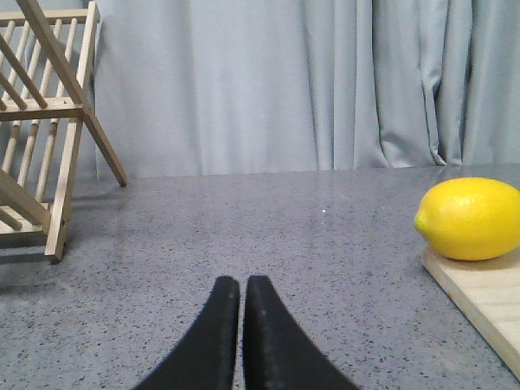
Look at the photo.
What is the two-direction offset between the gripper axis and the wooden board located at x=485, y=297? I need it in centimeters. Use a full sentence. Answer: The in-plane displacement from the gripper axis to the wooden board located at x=485, y=297 amounts to 17 cm to the right and 10 cm down.
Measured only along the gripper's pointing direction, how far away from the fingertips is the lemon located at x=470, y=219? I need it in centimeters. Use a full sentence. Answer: To be level with the lemon located at x=470, y=219, the gripper must still advance 19 cm.
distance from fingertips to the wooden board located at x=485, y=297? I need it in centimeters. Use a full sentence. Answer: The wooden board located at x=485, y=297 sits 25 cm from the gripper's fingertips.
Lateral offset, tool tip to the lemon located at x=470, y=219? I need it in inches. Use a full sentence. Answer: To be in line with the lemon located at x=470, y=219, the fingertips should slide 7 in to the right.
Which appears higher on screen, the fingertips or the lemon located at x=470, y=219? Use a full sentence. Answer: In the camera image, the lemon located at x=470, y=219 appears higher than the fingertips.
